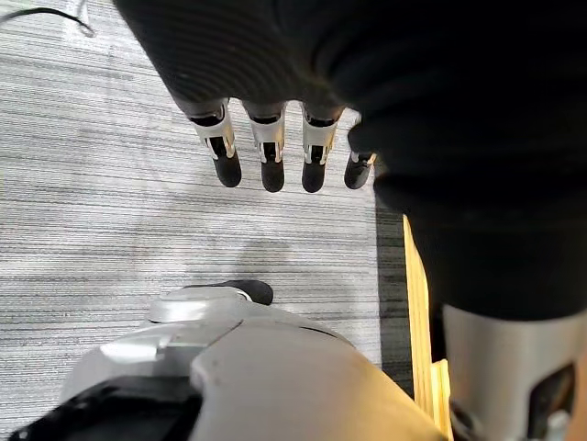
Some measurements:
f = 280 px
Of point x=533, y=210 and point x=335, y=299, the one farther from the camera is point x=335, y=299.
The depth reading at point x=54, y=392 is 0.46 meters.
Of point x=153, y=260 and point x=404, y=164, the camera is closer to point x=404, y=164.
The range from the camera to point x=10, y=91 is 0.51 meters.
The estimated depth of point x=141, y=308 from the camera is 0.52 meters.
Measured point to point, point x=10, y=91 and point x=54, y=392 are 0.55 meters apart.
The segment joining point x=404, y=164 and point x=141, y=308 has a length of 0.58 meters.
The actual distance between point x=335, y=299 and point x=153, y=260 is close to 0.39 meters.
